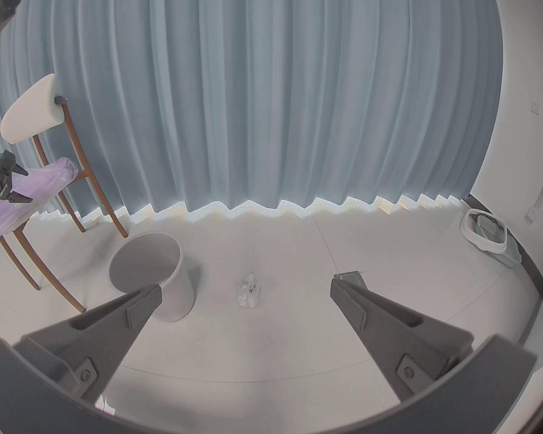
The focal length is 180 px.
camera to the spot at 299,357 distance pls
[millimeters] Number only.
444
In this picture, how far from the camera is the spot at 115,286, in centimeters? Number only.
32.2
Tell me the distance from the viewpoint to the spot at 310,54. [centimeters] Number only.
50.7
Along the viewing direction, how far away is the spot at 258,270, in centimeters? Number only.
66.4
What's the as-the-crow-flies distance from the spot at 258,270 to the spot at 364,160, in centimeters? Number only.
70.6
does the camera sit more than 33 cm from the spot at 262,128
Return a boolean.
True
